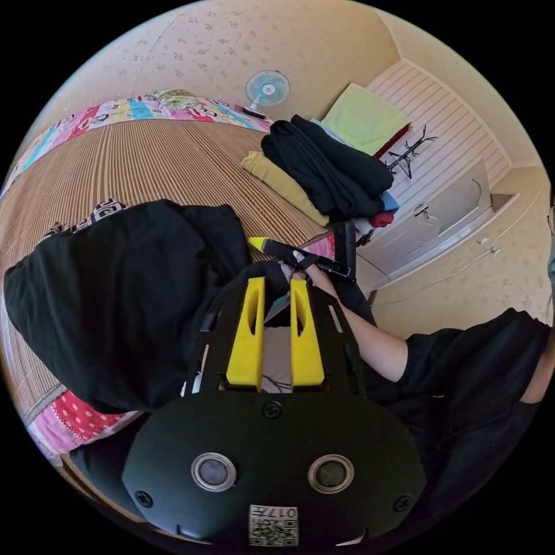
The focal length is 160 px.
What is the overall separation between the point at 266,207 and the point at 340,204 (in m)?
0.206

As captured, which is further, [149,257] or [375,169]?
[375,169]

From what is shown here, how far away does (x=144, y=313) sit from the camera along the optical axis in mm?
150

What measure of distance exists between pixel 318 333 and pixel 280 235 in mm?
339

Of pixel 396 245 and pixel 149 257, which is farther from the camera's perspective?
pixel 396 245

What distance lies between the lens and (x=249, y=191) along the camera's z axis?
0.421 metres

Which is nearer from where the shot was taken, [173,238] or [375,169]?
[173,238]

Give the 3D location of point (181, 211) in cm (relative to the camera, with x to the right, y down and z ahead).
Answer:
(-16.3, -11.8, 22.7)

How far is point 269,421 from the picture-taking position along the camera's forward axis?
42 millimetres

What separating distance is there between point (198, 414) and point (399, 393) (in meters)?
0.411

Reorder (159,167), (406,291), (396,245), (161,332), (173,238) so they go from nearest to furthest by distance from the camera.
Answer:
(161,332), (173,238), (159,167), (406,291), (396,245)

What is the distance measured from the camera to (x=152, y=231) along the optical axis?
0.188 metres

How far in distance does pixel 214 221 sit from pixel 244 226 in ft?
0.321

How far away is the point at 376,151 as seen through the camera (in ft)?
4.839

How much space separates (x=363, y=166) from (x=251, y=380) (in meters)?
0.599

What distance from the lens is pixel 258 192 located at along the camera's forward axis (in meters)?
0.438

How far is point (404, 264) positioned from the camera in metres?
2.123

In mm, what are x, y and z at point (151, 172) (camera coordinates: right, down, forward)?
(-317, -272, 270)

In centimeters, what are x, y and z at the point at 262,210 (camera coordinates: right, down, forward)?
(-4.4, -18.9, 40.4)

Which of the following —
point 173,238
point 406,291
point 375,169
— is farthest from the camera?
point 406,291

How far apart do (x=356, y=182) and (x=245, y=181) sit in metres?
0.350

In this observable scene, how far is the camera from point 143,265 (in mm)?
167

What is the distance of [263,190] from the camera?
455 millimetres
